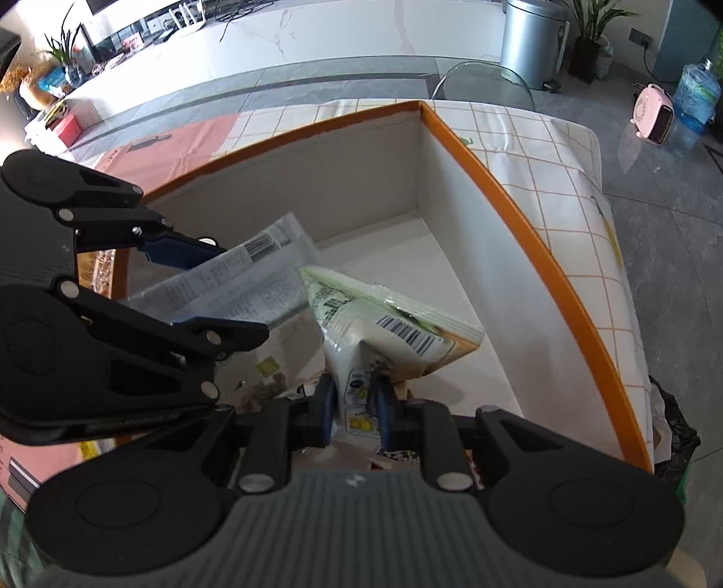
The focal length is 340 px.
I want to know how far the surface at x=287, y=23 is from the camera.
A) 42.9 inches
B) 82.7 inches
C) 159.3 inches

A)

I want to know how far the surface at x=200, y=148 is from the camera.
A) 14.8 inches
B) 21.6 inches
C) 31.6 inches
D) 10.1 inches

A)

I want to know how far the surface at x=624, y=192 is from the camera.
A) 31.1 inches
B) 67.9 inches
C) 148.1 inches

A)

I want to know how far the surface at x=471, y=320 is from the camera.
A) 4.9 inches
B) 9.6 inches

B)

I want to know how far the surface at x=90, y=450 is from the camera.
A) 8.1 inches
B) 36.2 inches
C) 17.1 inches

A)

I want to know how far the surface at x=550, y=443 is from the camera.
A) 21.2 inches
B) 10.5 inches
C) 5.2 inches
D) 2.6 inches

D)

